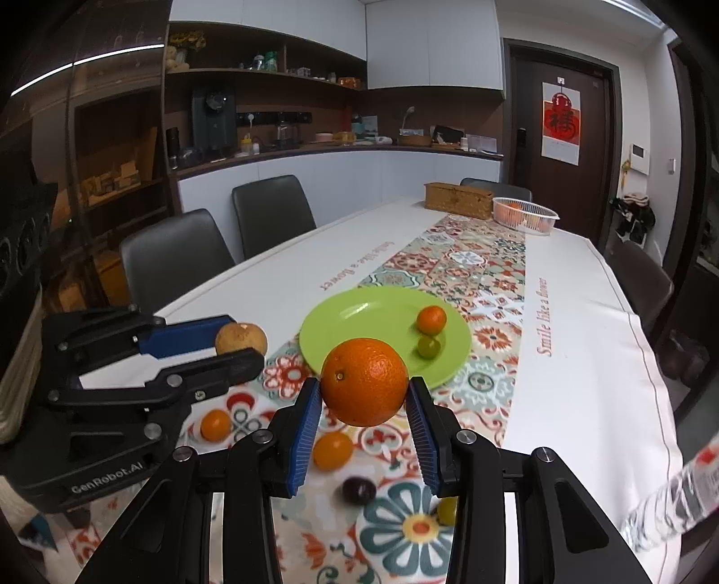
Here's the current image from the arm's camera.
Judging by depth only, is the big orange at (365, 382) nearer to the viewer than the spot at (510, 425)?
yes
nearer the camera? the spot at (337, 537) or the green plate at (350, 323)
the spot at (337, 537)
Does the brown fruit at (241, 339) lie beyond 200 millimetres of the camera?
no
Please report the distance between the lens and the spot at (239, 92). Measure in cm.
113.7 centimetres
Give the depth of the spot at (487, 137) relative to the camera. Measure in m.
1.642 metres
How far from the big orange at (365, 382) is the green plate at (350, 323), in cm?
28.2 centimetres
